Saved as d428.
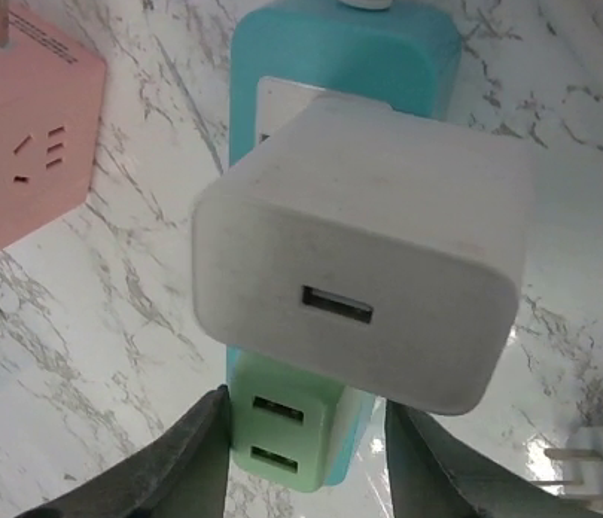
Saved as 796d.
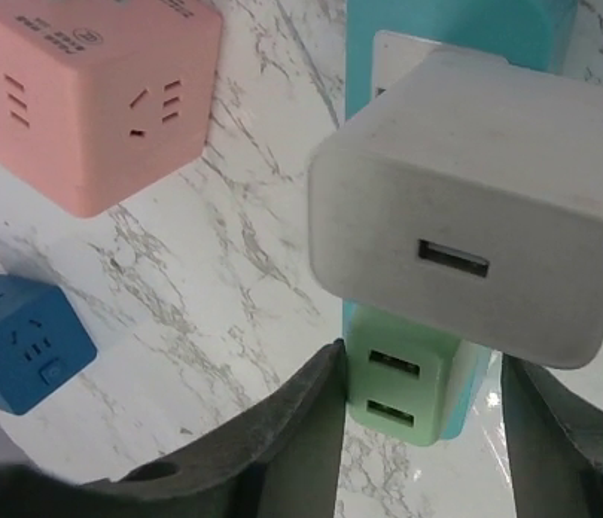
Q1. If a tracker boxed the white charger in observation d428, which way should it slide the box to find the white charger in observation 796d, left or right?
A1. right

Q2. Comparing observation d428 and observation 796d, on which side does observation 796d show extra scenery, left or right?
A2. left

